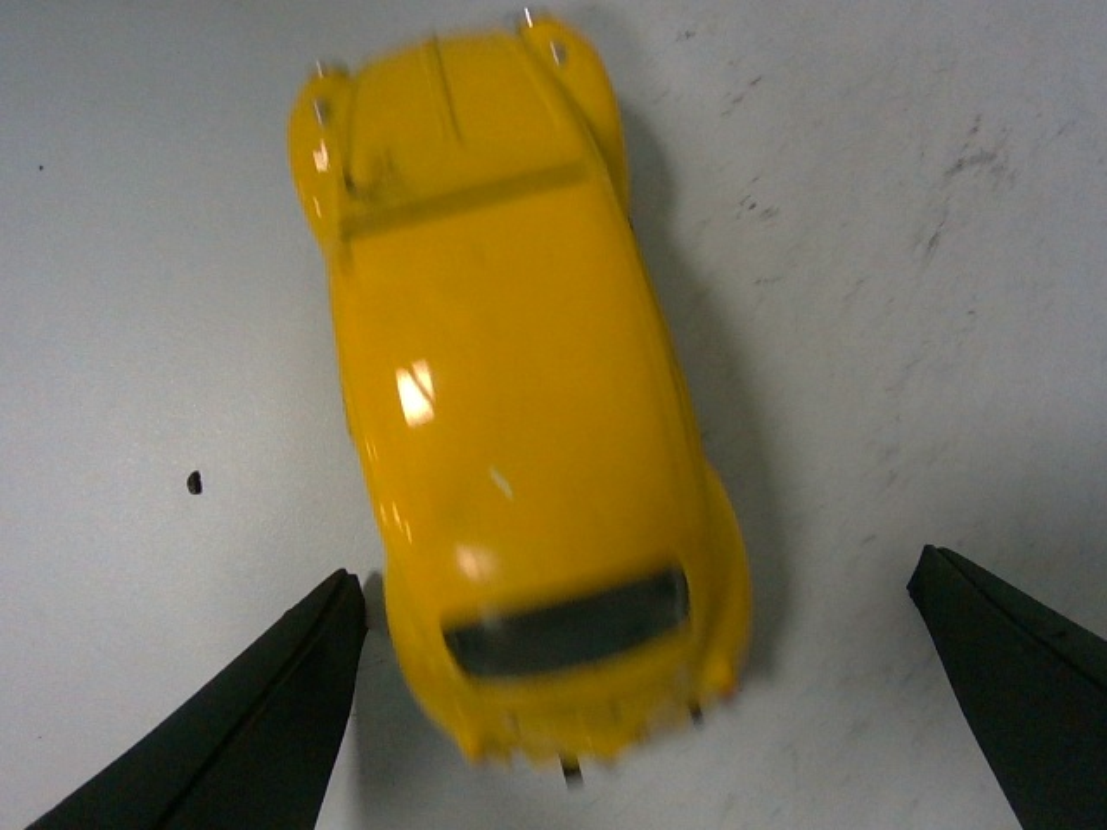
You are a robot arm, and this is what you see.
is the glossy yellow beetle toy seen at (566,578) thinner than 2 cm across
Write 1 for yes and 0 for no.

0

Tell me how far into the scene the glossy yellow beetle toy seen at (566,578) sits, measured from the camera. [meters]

Approximately 0.075 m.

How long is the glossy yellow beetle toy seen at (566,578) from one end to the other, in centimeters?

It's 9.5 cm long.

